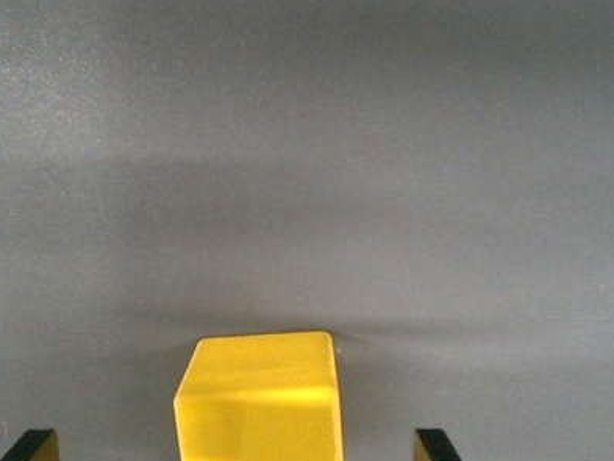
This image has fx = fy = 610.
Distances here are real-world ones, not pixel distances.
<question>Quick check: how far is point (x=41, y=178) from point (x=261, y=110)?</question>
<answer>~3.3 inches</answer>
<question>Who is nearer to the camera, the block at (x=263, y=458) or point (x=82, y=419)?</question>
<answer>The block at (x=263, y=458) is nearer the lens.</answer>
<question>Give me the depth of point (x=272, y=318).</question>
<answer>8.8 inches, roughly.</answer>
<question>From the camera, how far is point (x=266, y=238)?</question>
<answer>About 8.6 inches.</answer>
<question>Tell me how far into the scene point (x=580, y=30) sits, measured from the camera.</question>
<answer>It's about 8.2 inches away.</answer>
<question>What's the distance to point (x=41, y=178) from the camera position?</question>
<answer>Approximately 8.3 inches.</answer>
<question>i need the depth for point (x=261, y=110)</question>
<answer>Approximately 8.3 inches.</answer>
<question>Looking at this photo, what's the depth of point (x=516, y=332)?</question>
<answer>Around 9.0 inches.</answer>
